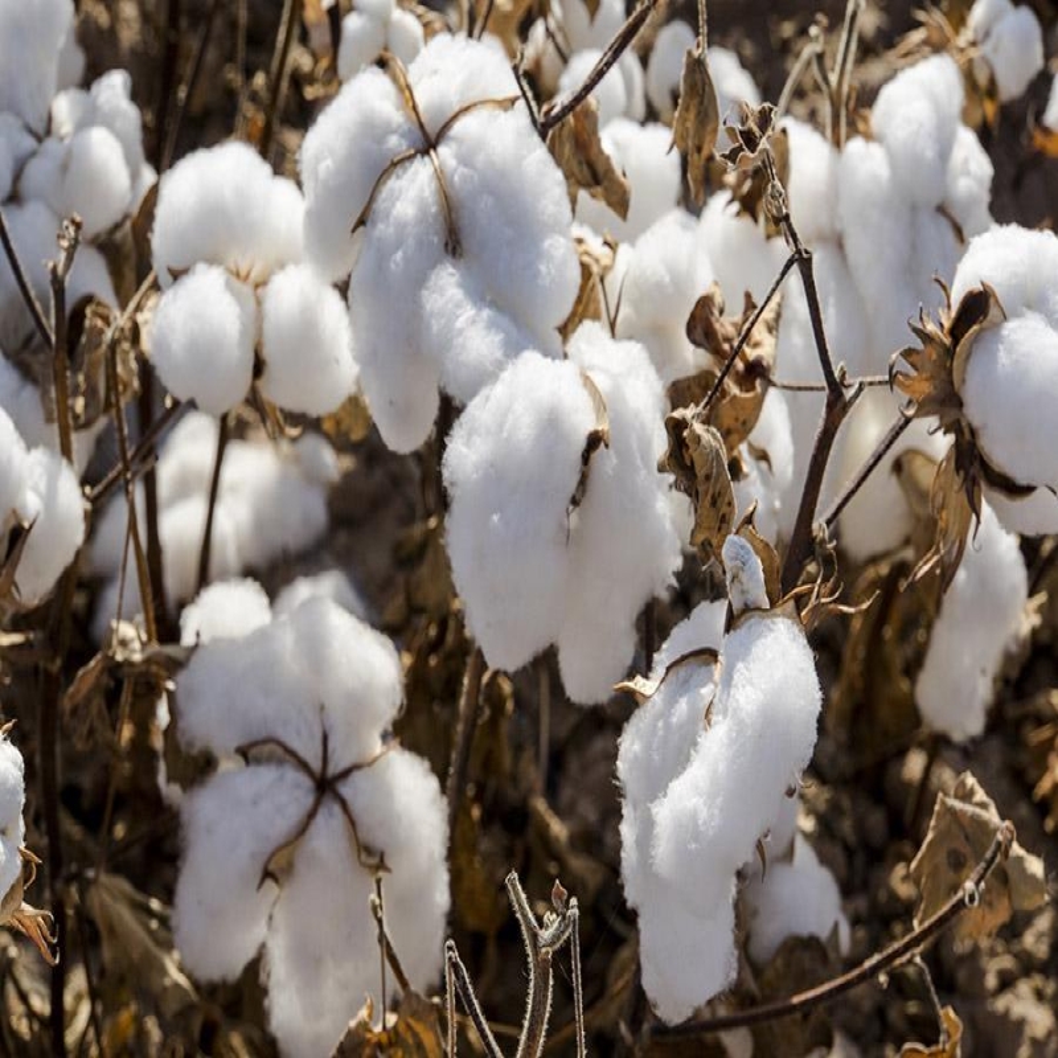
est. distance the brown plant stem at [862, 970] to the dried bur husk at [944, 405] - 11.7 centimetres
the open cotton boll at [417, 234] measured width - 5.3 centimetres
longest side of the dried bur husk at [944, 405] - 5.6 centimetres
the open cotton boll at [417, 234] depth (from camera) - 55.0 centimetres
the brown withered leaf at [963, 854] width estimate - 3.1 centimetres
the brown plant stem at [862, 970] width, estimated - 0.4 centimetres
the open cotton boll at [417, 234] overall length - 8.0 centimetres
